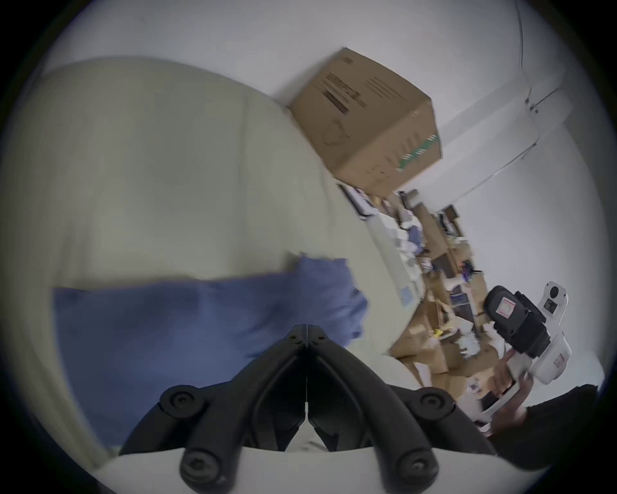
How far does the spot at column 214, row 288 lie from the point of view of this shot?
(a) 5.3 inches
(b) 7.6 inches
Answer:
b
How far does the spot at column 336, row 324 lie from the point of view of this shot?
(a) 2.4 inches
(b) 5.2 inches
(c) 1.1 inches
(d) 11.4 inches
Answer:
d
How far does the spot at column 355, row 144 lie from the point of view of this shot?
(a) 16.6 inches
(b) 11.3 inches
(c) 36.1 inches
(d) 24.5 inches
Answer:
d
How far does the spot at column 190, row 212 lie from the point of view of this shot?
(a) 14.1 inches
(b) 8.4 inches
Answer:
b
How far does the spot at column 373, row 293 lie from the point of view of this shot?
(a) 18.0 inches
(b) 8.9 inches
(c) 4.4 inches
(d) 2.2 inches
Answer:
a
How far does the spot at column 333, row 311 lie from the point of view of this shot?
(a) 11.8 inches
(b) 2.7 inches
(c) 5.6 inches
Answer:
a
